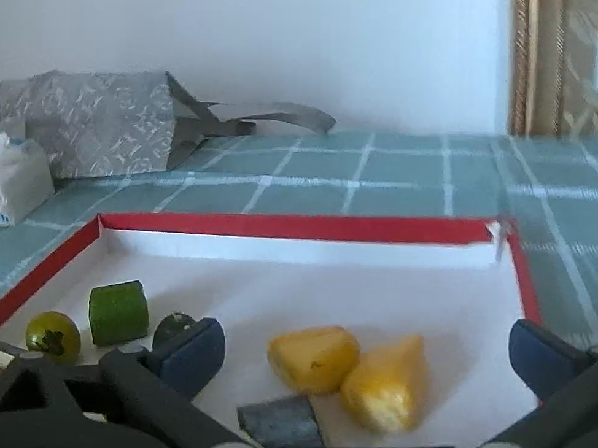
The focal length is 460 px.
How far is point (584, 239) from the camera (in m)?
0.340
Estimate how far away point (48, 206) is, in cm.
43.5
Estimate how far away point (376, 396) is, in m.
0.182
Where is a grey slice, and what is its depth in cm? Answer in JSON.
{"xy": [282, 418], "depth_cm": 16.2}
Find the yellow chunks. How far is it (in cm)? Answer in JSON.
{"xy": [314, 358], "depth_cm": 20.5}
